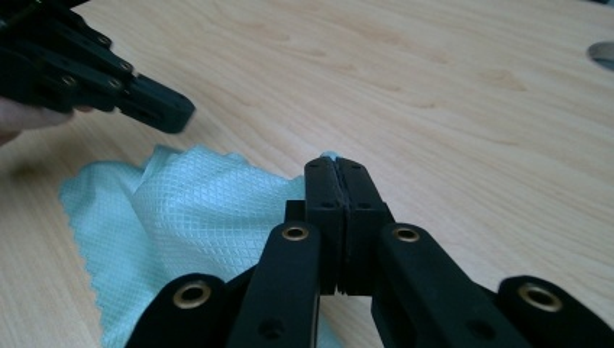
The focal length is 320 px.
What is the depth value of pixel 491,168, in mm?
About 211 millimeters
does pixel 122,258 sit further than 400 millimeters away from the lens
No
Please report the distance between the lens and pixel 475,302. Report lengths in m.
About 0.053 meters
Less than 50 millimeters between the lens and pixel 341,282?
No
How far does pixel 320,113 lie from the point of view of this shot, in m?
About 0.257 meters
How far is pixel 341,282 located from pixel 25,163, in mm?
About 292 millimeters
